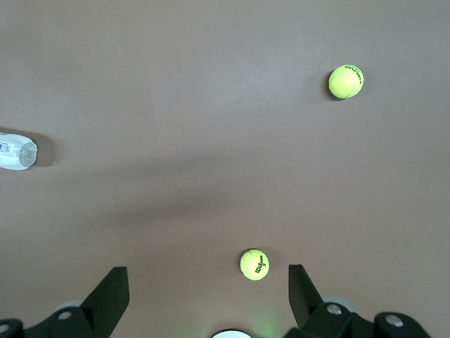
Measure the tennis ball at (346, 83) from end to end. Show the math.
True size ≈ 6.6 cm
Edges: (346, 65), (346, 98)
Apparent size = 98 - 65 = 33 px
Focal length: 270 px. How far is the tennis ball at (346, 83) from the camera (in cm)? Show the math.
Distance = focal length * true size / apparent size = 270 * 6.6 / 33 = 54.0 cm
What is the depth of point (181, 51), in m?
0.585
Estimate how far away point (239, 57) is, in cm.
58.8
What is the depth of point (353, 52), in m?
0.588
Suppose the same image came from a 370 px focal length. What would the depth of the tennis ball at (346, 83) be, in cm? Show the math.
Distance = focal length * true size / apparent size = 370 * 6.6 / 33 = 74.0 cm
